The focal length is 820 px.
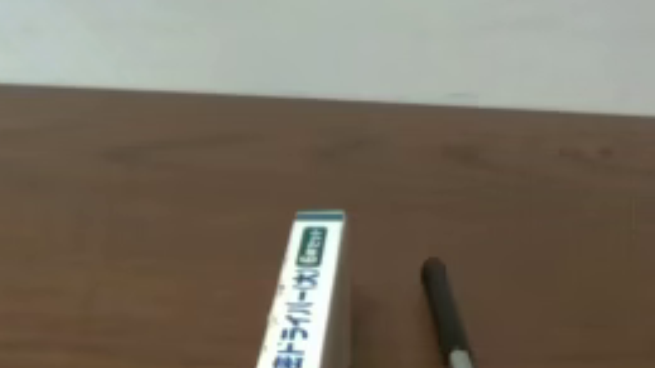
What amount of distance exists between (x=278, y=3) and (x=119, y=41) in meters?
0.121

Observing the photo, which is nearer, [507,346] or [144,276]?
[507,346]

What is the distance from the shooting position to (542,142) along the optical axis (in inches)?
22.79

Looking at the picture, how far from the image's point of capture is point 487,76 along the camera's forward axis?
0.613m

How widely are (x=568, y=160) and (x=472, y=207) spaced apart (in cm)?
10.4

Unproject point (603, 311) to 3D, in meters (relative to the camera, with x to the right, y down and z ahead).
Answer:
(0.138, 0.064, 0.410)

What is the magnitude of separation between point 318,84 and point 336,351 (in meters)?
0.343

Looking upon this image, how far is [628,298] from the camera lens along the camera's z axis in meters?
0.420

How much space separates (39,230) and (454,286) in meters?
0.228

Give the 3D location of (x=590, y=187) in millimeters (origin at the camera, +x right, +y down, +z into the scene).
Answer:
(167, 3, 522)

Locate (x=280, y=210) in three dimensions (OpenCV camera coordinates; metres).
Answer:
(-0.027, 0.016, 0.481)

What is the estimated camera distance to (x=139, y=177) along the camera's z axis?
507mm

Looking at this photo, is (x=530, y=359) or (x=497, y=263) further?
(x=497, y=263)

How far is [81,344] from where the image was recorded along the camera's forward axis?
0.368 meters

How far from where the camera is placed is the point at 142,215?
1.535 feet

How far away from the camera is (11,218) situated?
458mm

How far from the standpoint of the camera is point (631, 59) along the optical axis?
1.981 feet

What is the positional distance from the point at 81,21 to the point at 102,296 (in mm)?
270

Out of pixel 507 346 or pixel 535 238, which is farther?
pixel 535 238

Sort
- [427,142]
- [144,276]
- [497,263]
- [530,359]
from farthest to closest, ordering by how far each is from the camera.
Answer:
[427,142]
[497,263]
[144,276]
[530,359]

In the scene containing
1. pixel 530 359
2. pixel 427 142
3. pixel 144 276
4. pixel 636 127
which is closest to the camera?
pixel 530 359

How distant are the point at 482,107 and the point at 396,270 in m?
0.234

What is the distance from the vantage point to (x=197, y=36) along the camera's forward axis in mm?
599
